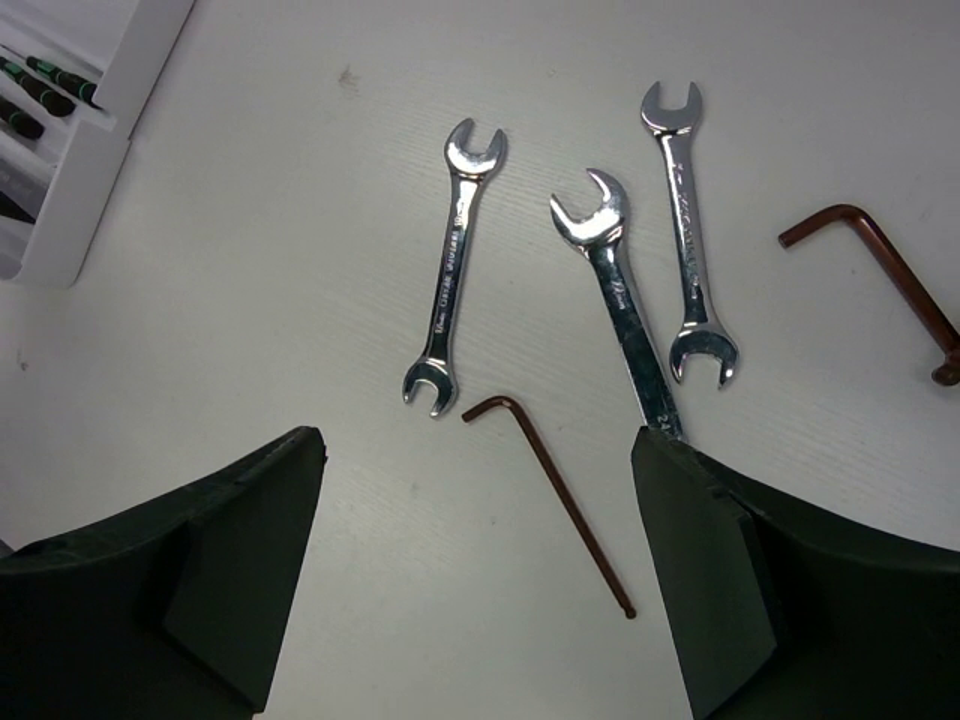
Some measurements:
Swiping the silver wrench at (x=594, y=236) away from the gripper: left or right, from the camera's view? Return JSON. -> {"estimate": "right"}
A list of the two items meant to run from right to left was accidentally written left to right. Which item heads that mistaken list, the red-brown hex key at (x=861, y=224) or the silver wrench at (x=594, y=236)? Return JSON. -> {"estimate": "the silver wrench"}
Reading the scene left to right like a line of text, which comes first, the small wrench at (x=471, y=168) or the red-brown hex key at (x=861, y=224)? Return JSON. -> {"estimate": "the small wrench"}
